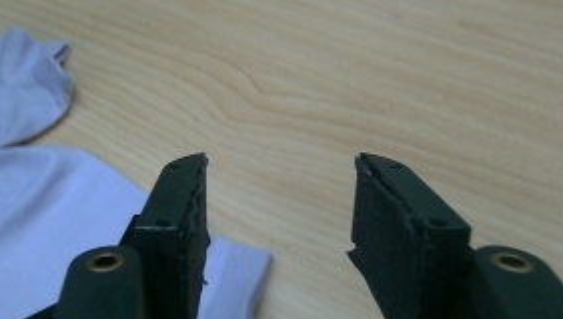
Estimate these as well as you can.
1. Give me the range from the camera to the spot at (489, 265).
6.9 centimeters
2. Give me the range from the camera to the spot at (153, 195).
8.2 centimeters
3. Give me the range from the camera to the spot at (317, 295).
16.6 centimeters
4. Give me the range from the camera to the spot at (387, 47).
25.6 centimeters
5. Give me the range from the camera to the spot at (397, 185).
8.8 centimeters
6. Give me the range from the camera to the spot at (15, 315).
16.5 centimeters
